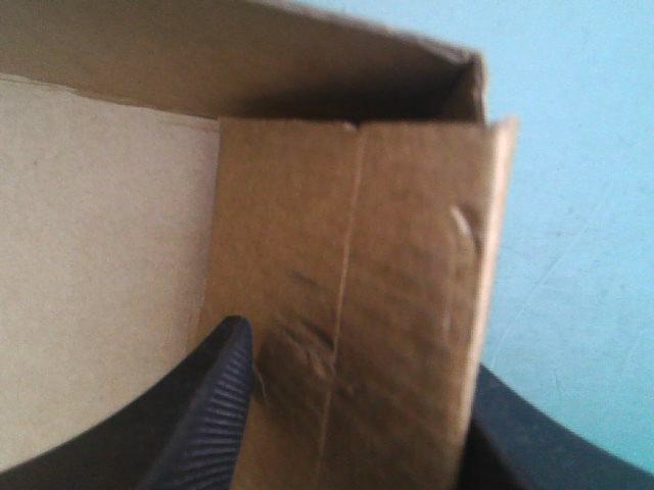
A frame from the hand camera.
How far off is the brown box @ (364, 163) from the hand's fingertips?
5.1 centimetres
